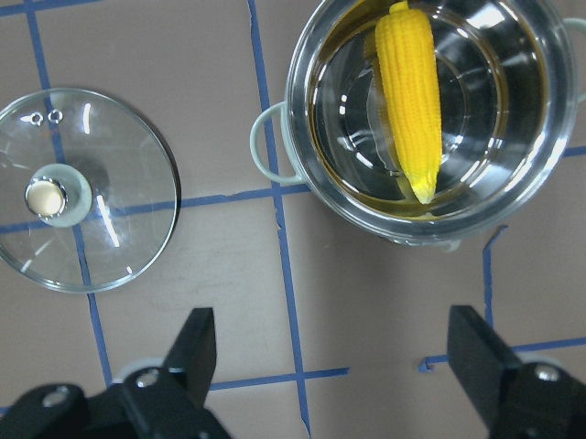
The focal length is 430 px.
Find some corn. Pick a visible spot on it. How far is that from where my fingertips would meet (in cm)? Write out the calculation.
Where the fingertips would meet: at (331, 321), depth ≈ 15.9 cm
Corn: at (404, 37), depth ≈ 37.6 cm
Forward = object depth - fingertip depth = 37.6 - 15.9 = 21.7 cm
Right of the fingertips ≈ 8.0 cm
Down from the fingertips ≈ -19.8 cm
Straight-line distance = √(forward² + right² + down²) = √(21.7² + 8.0² + (-19.8)²) = 30.4 cm
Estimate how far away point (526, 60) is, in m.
0.367
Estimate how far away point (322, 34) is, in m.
0.343
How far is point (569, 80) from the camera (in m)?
0.345
